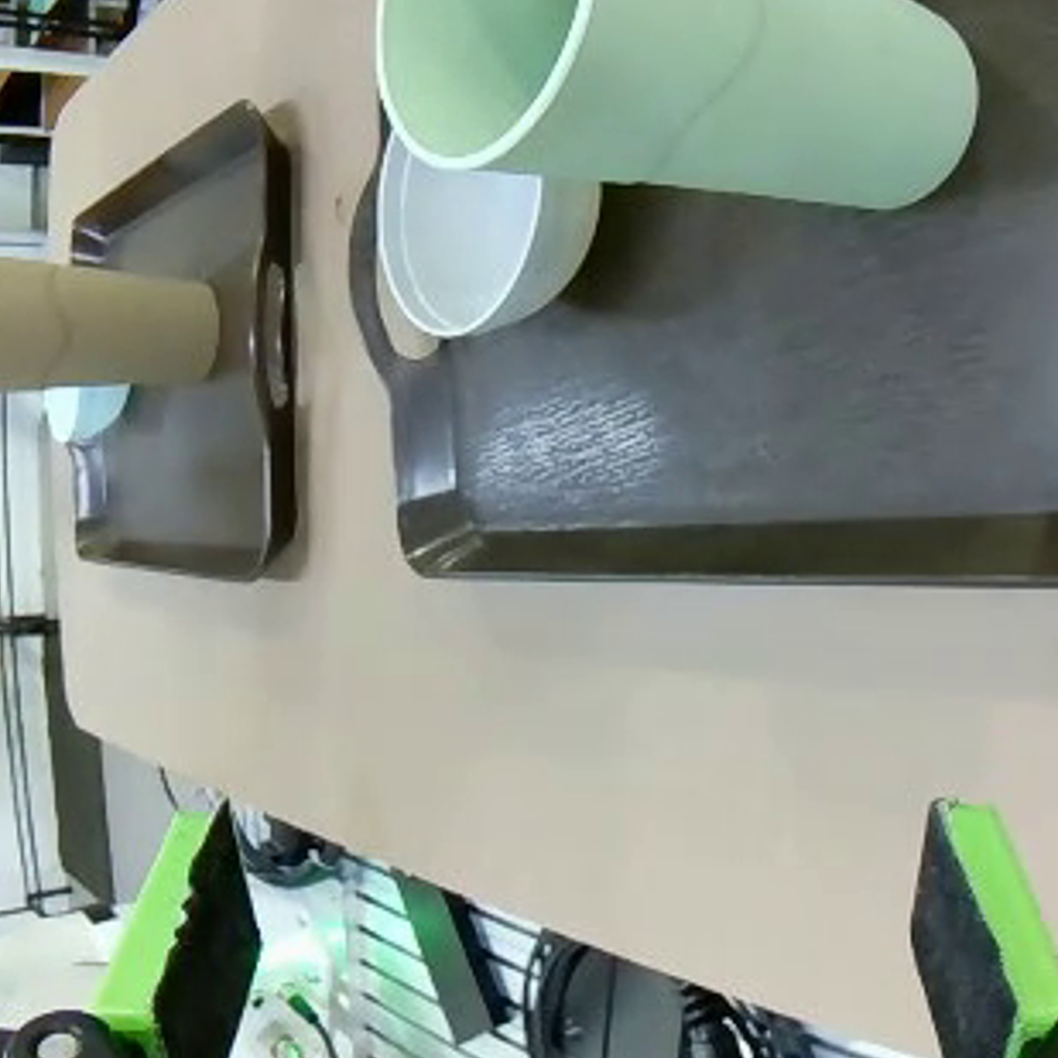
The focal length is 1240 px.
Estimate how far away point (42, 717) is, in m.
4.251
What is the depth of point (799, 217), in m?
0.401
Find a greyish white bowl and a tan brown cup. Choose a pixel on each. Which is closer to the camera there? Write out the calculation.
Greyish white bowl: at (474, 255), depth: about 50.8 cm
Tan brown cup: at (87, 330), depth: about 71.0 cm
Comparison: 50.8 < 71.0
Closer: greyish white bowl
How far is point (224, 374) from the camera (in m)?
0.773
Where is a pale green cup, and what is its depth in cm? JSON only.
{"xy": [686, 5], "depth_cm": 25.3}
